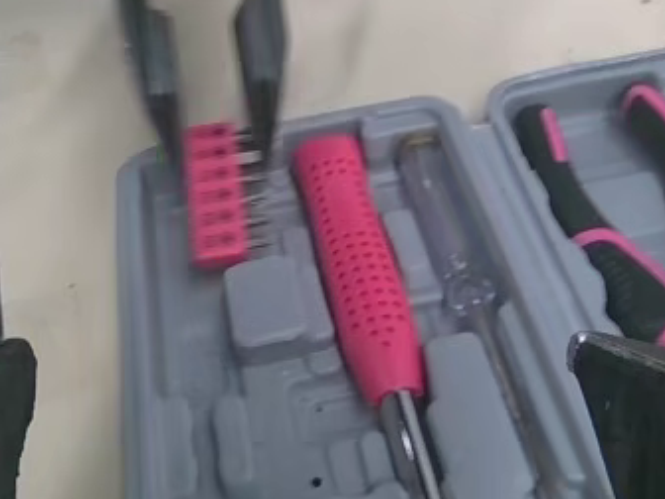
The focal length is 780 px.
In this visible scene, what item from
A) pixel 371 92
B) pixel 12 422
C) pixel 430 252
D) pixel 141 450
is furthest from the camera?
pixel 371 92

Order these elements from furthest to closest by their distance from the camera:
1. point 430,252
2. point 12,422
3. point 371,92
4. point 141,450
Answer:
point 371,92
point 430,252
point 141,450
point 12,422

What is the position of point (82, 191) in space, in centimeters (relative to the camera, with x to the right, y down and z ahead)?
(-9.7, -2.2, 29.1)

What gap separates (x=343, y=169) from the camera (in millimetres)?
260

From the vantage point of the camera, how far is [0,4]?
1.256 ft

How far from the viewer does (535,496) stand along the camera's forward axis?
0.197m

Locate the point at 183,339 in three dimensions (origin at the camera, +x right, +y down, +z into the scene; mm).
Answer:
(-46, 28, 231)

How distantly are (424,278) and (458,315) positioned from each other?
0.017 m

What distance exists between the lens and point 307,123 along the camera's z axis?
0.272m

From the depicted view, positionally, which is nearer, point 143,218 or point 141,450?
point 141,450

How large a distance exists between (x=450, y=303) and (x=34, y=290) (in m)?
0.141

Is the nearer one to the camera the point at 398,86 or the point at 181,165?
the point at 181,165

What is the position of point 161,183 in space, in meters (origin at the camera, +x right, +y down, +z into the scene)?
(-0.061, -0.023, 0.268)

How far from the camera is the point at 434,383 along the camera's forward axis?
21.2 cm

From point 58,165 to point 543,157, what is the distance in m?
0.183

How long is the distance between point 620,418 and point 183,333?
0.529 feet

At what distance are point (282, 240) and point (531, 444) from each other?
0.330 feet

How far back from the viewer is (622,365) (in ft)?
0.299

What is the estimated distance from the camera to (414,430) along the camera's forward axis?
8.06 inches

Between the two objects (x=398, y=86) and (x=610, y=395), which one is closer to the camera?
(x=610, y=395)

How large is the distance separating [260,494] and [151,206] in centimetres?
11.0

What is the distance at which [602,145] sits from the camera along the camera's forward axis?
279mm

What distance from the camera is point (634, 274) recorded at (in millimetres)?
220
